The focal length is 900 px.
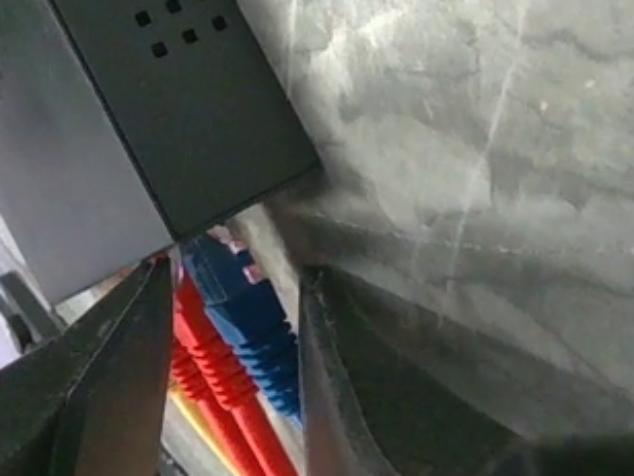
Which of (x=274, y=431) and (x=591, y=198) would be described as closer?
(x=591, y=198)

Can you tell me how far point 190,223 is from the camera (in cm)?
12.3

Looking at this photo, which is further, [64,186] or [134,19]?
[64,186]

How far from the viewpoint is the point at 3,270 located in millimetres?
583

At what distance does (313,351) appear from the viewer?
10.5cm

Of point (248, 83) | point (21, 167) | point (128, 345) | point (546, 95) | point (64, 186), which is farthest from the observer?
point (21, 167)

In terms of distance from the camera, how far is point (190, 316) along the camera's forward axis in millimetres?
165

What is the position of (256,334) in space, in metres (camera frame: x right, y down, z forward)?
(-0.010, 0.016, 0.151)

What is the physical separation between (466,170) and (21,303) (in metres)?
0.450

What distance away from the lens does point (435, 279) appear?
4.72 inches

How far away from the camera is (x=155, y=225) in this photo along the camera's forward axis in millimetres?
126

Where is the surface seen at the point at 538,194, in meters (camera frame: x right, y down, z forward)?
(0.023, -0.005, 0.094)

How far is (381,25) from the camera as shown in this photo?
0.102 meters

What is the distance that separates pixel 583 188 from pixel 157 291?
66 millimetres

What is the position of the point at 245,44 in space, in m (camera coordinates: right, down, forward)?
(-0.010, -0.028, 0.127)

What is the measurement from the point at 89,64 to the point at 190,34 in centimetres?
1.5

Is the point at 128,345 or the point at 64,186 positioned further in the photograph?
the point at 64,186

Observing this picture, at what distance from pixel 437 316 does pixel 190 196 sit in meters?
0.038

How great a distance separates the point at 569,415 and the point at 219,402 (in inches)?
3.17

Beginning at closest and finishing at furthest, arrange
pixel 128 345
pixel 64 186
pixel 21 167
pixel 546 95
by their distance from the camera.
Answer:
pixel 546 95, pixel 128 345, pixel 64 186, pixel 21 167

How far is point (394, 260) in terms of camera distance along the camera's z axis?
12.7 centimetres

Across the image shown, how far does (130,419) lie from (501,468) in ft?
0.256

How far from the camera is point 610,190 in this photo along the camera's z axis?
0.085m
